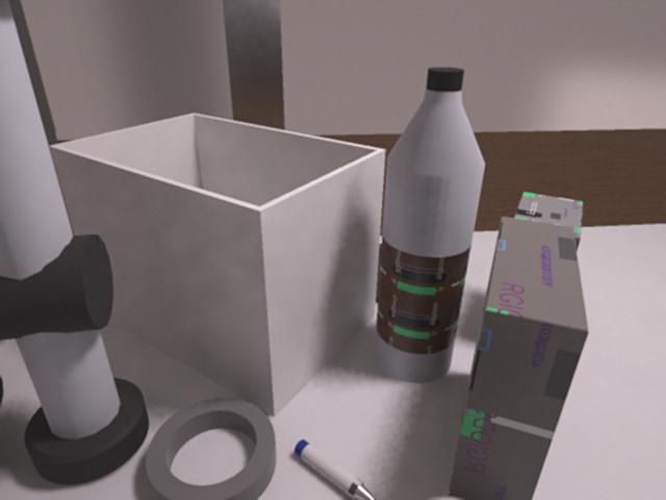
The distance from the camera to the point at 410,250 is forty-three centimetres.
The bottle seen at 427,233 lies at roughly forty-two centimetres from the camera.
Relative to the camera, the box seen at 520,361 sits at a depth of thirty-one centimetres.
The point at 586,233 lies at roughly eighty-three centimetres from the camera.
Seen from the camera, the marker seen at 332,471 lies at a depth of thirty-nine centimetres.
Between the point at 58,370 and the point at 267,185, the nearer to the camera turns out to be the point at 58,370.
Between the point at 125,389 and the point at 178,360, the one lying at greater depth is the point at 178,360.
The point at 461,81 sits thirty-nine centimetres from the camera.
